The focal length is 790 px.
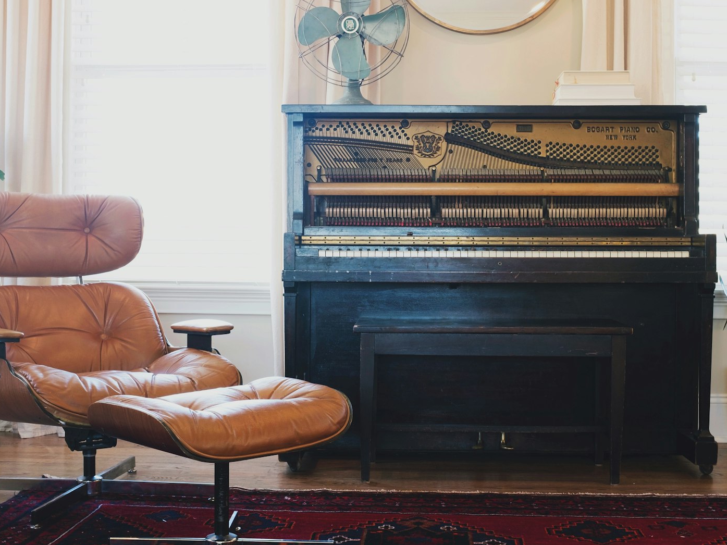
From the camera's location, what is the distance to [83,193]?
3774 millimetres

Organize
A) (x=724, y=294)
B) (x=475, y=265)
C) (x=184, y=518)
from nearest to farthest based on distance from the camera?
(x=184, y=518) → (x=475, y=265) → (x=724, y=294)

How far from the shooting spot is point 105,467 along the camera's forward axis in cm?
313

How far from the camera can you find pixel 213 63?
3.80 m

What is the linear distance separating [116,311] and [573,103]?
6.48 ft

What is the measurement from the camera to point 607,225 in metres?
3.13

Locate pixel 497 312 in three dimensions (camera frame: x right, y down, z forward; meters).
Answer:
(0.53, 0.16, 3.13)

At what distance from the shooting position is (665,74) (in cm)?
356

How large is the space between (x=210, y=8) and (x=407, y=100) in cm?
106

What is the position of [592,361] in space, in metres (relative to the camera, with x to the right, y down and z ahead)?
(0.91, 0.35, 3.14)

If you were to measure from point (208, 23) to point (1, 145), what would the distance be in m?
1.13

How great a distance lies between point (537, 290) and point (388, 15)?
50.7 inches

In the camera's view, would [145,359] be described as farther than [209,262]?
No

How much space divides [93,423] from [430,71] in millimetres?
2348

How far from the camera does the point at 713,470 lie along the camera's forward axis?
125 inches

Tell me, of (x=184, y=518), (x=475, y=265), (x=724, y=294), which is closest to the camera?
(x=184, y=518)

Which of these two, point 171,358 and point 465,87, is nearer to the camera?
point 171,358

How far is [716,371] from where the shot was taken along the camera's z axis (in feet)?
12.1

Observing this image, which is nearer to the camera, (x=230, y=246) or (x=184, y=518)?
(x=184, y=518)

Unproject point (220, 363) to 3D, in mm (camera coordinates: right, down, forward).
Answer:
(-472, 301, 2605)

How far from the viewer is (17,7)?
11.9 feet

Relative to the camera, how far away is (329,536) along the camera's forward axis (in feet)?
7.76

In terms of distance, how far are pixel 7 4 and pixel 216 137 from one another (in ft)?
3.68
